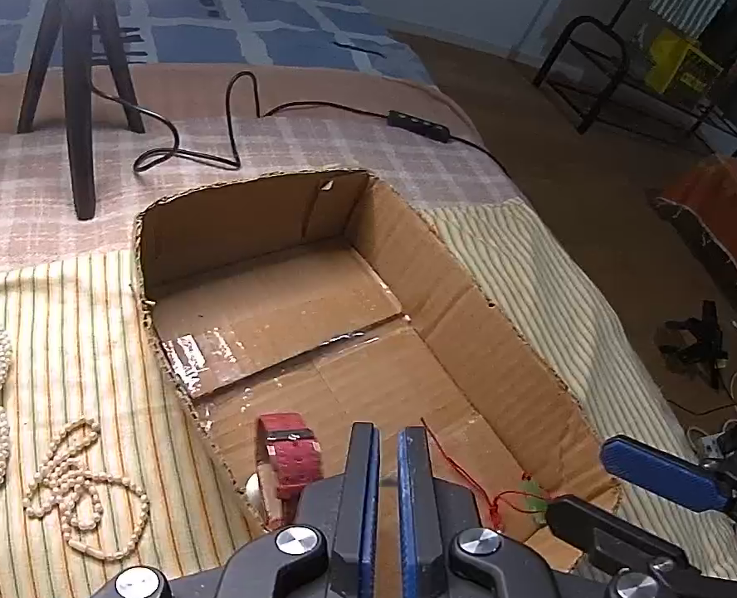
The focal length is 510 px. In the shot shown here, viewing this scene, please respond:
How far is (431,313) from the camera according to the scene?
1.068ft

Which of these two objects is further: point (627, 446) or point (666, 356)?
point (666, 356)

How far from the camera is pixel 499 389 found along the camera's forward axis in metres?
0.298

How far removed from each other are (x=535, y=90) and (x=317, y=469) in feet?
6.412

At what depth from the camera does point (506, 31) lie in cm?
186.4

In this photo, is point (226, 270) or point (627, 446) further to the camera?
point (226, 270)

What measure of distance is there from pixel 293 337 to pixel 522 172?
3.838ft

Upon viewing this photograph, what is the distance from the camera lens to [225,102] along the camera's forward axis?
44.5 cm

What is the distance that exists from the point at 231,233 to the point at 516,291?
0.228m

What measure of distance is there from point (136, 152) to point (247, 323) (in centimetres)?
19.3

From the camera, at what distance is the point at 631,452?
0.603ft

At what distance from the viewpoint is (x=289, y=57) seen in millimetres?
581

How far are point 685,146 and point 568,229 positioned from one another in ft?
5.585

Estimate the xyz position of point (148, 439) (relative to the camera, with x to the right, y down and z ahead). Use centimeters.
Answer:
(-11.1, 7.0, 23.5)

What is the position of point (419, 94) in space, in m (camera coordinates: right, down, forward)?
(0.063, -0.260, 0.609)

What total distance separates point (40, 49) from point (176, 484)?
0.315 meters

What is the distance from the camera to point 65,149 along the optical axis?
342 mm

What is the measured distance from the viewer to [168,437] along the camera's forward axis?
239 mm

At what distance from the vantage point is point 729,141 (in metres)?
2.471

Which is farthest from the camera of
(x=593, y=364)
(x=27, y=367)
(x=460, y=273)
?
(x=593, y=364)

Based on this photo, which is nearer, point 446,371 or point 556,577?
point 556,577

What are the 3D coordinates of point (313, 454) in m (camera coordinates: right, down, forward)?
(-0.022, 0.063, 0.199)

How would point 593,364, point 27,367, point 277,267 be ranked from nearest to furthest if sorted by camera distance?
1. point 27,367
2. point 277,267
3. point 593,364
